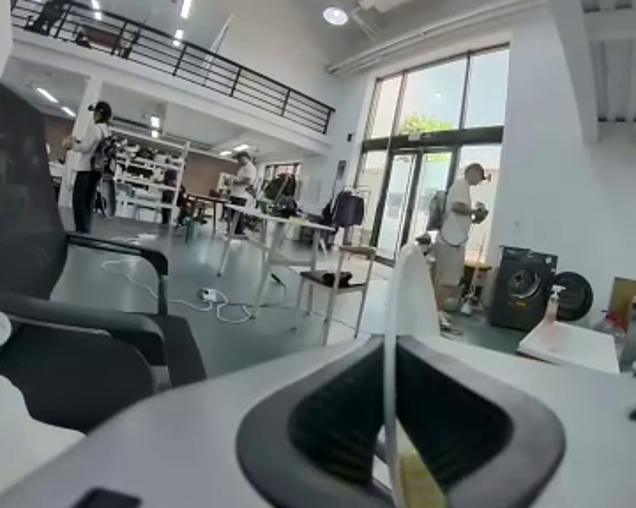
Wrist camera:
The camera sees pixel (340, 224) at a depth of 5.83 meters.
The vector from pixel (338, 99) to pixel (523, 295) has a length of 6.30 meters.
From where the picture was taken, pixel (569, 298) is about 2.04 meters away.
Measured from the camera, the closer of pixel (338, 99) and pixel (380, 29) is pixel (380, 29).
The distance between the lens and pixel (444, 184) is 4.32 meters.
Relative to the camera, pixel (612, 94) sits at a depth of 1.35 meters.
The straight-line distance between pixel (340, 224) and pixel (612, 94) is 5.21 meters.
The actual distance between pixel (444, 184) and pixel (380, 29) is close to 3.96 meters.
